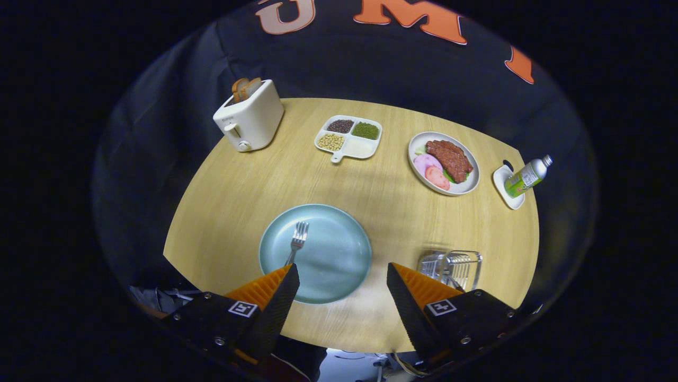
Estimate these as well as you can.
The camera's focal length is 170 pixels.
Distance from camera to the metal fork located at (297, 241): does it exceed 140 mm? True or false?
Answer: true
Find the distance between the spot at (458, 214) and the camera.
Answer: 322 mm
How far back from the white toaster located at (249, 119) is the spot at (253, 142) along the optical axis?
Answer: 68 mm
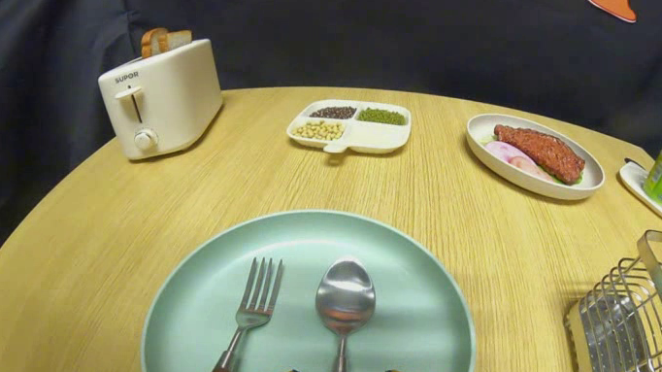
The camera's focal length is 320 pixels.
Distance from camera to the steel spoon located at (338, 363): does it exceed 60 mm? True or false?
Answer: true
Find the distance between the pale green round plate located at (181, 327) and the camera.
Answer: 176 mm
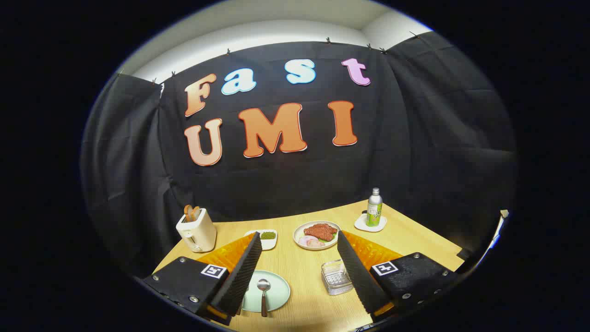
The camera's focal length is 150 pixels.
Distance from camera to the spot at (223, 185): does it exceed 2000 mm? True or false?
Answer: false
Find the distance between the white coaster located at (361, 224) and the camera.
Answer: 576 mm
